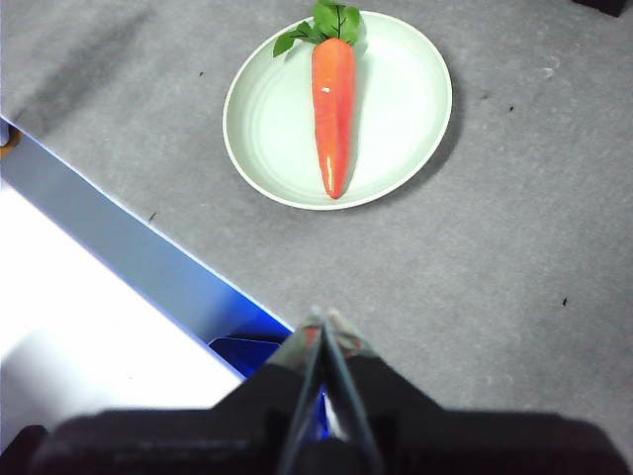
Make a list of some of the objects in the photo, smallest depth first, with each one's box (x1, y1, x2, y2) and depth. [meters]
- orange carrot: [312, 38, 355, 199], 0.382 m
- light green plate: [223, 12, 452, 210], 0.393 m

